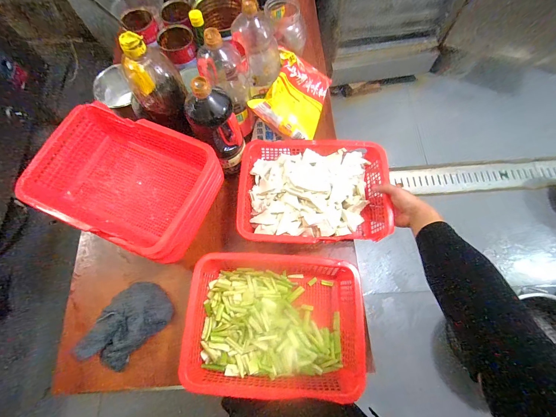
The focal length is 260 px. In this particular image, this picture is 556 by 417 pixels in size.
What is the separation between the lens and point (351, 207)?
0.66 metres

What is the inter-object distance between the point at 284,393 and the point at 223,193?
0.47 m

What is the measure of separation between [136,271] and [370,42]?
71.12 inches

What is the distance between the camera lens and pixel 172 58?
2.529 feet

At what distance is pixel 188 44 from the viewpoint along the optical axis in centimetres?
76.2

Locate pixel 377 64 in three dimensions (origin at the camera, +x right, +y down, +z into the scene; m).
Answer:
(0.678, -0.985, 1.786)

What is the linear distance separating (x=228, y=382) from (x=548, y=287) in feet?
6.33

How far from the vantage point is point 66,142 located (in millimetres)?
599

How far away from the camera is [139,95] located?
23.93 inches

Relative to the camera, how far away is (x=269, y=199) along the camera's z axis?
65.9cm

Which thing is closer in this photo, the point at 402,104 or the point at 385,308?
the point at 385,308

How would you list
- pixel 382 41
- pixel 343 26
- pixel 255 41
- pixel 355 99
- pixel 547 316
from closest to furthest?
pixel 255 41 < pixel 547 316 < pixel 343 26 < pixel 382 41 < pixel 355 99

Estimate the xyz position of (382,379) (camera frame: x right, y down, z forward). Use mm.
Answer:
(511, 837, 1283)

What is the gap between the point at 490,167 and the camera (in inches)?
65.65

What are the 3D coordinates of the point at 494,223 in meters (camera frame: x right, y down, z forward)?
(1.302, 0.091, 1.577)

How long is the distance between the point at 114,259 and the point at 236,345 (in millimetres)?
381

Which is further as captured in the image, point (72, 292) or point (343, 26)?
point (343, 26)

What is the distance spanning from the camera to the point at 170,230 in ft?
1.65

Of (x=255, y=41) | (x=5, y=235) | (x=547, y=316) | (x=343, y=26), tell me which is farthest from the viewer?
(x=343, y=26)

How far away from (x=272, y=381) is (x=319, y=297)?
0.20 meters

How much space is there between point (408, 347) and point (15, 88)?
7.785ft

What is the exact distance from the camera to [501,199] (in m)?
1.62

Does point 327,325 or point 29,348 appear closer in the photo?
point 327,325
